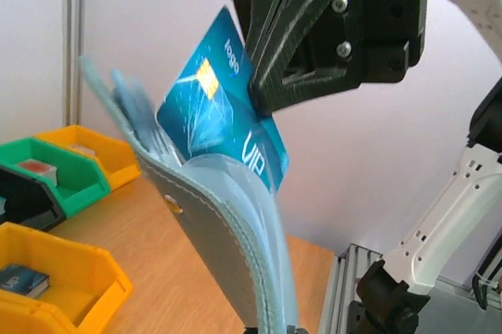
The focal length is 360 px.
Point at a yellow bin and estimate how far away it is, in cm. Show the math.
Pixel: (113, 155)
Edges: (63, 127), (136, 178)
Span in pixels = √((136 − 63)² + (178 − 127)²) = 89 px
Physical span ≈ 19.2 cm
Depth = focal length × physical span ÷ span in pixels = 360 × 19.2 ÷ 89 = 77.7 cm
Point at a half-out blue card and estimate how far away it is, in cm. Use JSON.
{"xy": [206, 113], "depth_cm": 12.1}
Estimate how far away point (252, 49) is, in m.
0.15
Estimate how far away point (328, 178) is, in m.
0.78
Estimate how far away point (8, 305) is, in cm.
36.9
